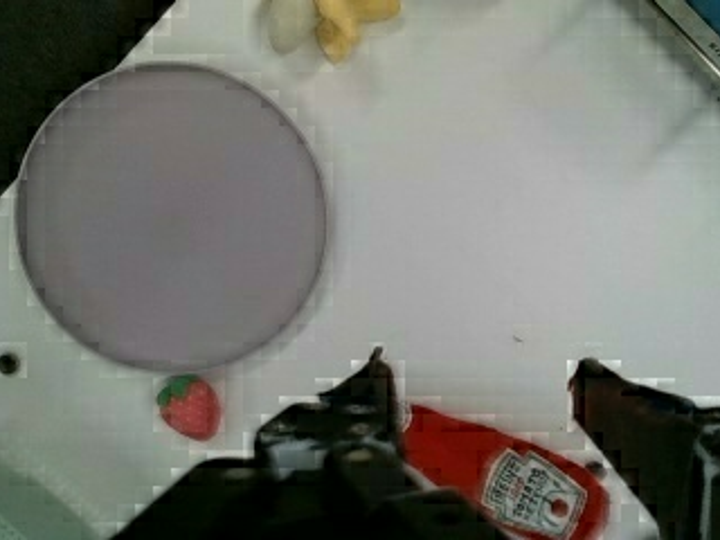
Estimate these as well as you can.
### What's the 3D distance the point at x=154, y=442 to the point at x=138, y=136? Reply in plain English.
10.4 inches or so.

### Can you tell how far the point at x=93, y=250 is from the camera? Reply in plain English.
Approximately 23.1 inches.

### From the camera, how far is the point at x=178, y=102? Reply in plain English.
It's about 23.0 inches away.

### distance camera the point at x=163, y=138
Reply in plain English.
Its depth is about 23.0 inches.

### If I drew a straight line from the point at x=178, y=102 to the point at x=93, y=250, how long would it be? Reply in plain English.
It's about 5.7 inches.

### Work out how far the point at x=138, y=136 is from the camera's viewpoint. Reply in plain English.
It's roughly 22.9 inches from the lens.

### Estimate how far from the lens the point at x=174, y=156 is. Reply in plain English.
That's 23.1 inches.

### how far is it the point at x=352, y=365 to the point at x=163, y=138
Reply in plain English.
Looks like 10.0 inches.

